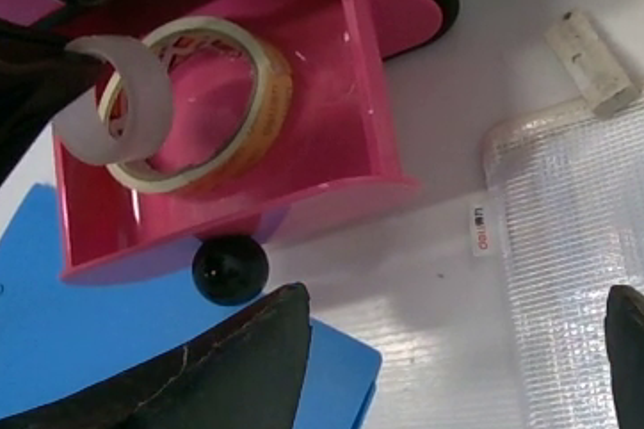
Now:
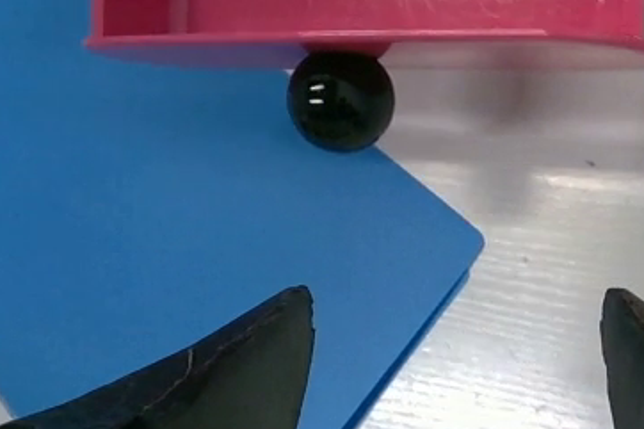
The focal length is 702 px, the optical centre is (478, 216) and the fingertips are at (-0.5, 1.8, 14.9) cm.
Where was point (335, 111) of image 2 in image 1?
[226, 277]
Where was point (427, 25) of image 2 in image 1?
[273, 199]
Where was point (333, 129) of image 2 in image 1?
[227, 290]
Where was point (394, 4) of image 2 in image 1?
[254, 194]
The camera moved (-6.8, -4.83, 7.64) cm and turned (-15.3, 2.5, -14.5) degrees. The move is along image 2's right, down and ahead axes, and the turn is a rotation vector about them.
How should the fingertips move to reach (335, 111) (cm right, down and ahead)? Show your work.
Same point in image 1: (226, 277)
Lens distortion: small
Without the rotation = (226, 277) rotated by (15.3, -2.5, 14.5) degrees = (201, 17)
Parallax in x = 201 - 335 = -134 px
Pixels from centre = 201 - 478 = -277 px
Depth = (focal length · move right - pixels from centre · move ahead) / parallax = (702 · (-6.8) - (-277) · 7.64) / (-134) = (-4773.6 - (-2116.28)) / (-134) = -2657.32 / (-134) = 19.8 cm
Right of the camera = (x - centre x) · depth / focal length = (335 - 478) · 19.8 / 702 = -4.0 cm
Down from the camera = (y - centre y) · depth / focal length = (111 - 216) · 19.8 / 702 = -3.0 cm
Offset = (right, down, depth) - fingertips = (-4.0, -3.0, 19.8) - (-0.5, 1.8, 14.9) = (-3.5, -4.8, 4.9) cm
Is that point where the fingertips would close? no
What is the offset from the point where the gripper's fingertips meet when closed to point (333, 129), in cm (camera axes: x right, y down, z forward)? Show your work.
Same point in image 1: (227, 290)
Lens distortion: small
Without the rotation = (227, 290) rotated by (15.3, -2.5, 14.5) degrees = (200, 31)
Parallax in x = 200 - 333 = -133 px
Pixels from centre = 200 - 478 = -278 px
Depth = (focal length · move right - pixels from centre · move ahead) / parallax = (702 · (-6.8) - (-278) · 7.64) / (-133) = (-4773.6 - (-2123.92)) / (-133) = -2649.68 / (-133) = 19.9 cm
Right of the camera = (x - centre x) · depth / focal length = (333 - 478) · 19.9 / 702 = -4.1 cm
Down from the camera = (y - centre y) · depth / focal length = (129 - 216) · 19.9 / 702 = -2.5 cm
Offset = (right, down, depth) - fingertips = (-4.1, -2.5, 19.9) - (-0.5, 1.8, 14.9) = (-3.6, -4.3, 5.0) cm
Is that point where the fingertips would close? no
